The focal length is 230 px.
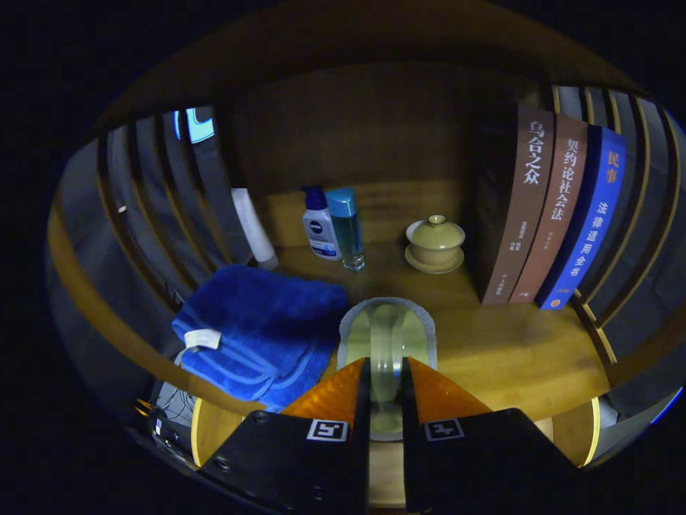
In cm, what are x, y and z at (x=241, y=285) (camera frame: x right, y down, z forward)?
(-12.8, 3.7, 27.1)

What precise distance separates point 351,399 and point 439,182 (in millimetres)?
338

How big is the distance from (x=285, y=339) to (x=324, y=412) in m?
0.138

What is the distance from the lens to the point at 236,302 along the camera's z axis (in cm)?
24.8

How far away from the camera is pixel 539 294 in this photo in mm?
216

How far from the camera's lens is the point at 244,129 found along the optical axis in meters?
0.314

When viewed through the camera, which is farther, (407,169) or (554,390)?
(407,169)

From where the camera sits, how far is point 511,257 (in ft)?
0.652

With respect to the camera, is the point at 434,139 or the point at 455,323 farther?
the point at 434,139

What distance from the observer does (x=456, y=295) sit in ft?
0.904

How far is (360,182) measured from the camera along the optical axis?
1.134ft

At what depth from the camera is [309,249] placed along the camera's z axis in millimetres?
428

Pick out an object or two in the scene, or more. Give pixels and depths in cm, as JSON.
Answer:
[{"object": "folded blue towel", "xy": [260, 328], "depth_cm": 21.7}, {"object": "wooden countertop", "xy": [511, 350], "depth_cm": 18.6}, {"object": "teal cap", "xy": [341, 202], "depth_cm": 27.8}, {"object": "white tube", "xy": [256, 230], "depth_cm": 35.9}, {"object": "saucer", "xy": [435, 266], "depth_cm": 30.5}]

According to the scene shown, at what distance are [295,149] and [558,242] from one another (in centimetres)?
38.4

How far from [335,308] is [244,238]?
0.806ft

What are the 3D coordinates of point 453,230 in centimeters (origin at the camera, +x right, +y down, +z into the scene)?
(14.7, -4.3, 28.8)

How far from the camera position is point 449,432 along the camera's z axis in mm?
49

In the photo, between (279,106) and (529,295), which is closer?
(529,295)
